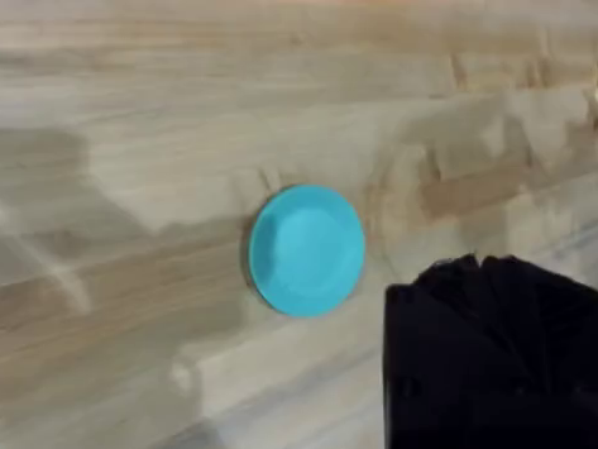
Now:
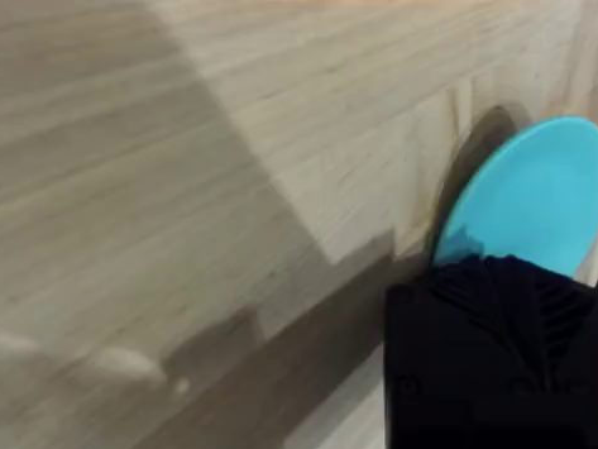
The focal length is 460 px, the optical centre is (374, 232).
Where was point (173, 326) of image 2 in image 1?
[104, 227]
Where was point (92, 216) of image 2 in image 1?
[82, 182]
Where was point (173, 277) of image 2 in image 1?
[106, 209]
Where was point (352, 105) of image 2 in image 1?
[190, 166]
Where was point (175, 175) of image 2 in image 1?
[110, 176]
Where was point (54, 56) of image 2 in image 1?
[79, 140]
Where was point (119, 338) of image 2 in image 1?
[84, 223]
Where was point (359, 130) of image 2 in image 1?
[195, 176]
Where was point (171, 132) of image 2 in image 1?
[110, 163]
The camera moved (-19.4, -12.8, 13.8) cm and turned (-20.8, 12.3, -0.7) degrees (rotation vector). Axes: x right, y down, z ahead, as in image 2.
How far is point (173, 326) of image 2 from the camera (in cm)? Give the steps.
In image 1: (104, 227)
Lens distortion: small
With the camera's turn undone = (104, 227) rotated by (20.8, -12.3, 0.7) degrees = (-83, 28)
Shift in y = 28 - 326 = -298 px
Pixels from centre = 28 - 232 = -204 px
Depth = (focal length * move down - pixels from centre * move ahead) / shift = (460 * (-12.8) - (-204) * 13.8) / (-298) = (-5888 - (-2815.2)) / (-298) = -3072.8 / (-298) = 10.3 cm
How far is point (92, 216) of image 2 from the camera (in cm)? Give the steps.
In image 1: (82, 182)
Lens distortion: small
With the camera's turn undone = (82, 182) rotated by (20.8, -12.3, 0.7) degrees = (-136, -40)
Shift in y = -40 - 216 = -256 px
Pixels from centre = -40 - 232 = -272 px
Depth = (focal length * move down - pixels from centre * move ahead) / shift = (460 * (-12.8) - (-272) * 13.8) / (-256) = (-5888 - (-3753.6)) / (-256) = -2134.4 / (-256) = 8.3 cm
